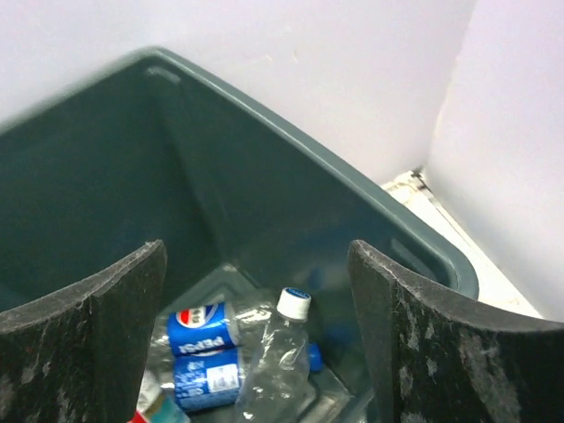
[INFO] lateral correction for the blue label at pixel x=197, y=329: left
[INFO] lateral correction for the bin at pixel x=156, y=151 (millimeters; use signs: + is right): -107
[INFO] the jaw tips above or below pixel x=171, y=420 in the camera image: above
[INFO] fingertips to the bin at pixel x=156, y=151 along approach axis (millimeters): 196
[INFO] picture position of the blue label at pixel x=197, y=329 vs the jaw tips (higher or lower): lower
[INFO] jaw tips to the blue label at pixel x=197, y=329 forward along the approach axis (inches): 3.0
